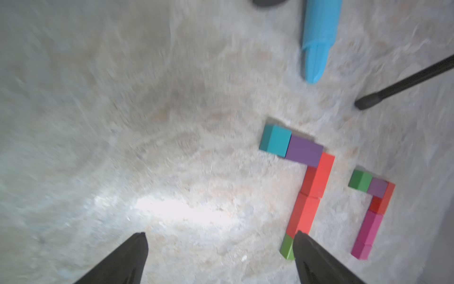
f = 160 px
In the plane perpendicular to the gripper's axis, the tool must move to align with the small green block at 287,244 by 3.7 inches right and 4.9 inches down.
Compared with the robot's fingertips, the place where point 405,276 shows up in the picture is lower.
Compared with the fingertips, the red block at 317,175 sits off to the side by 5.1 inches right.
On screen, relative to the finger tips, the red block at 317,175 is higher.
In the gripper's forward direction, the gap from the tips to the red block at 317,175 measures 4.4 inches.
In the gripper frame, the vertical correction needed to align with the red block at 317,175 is 1.5 inches down.
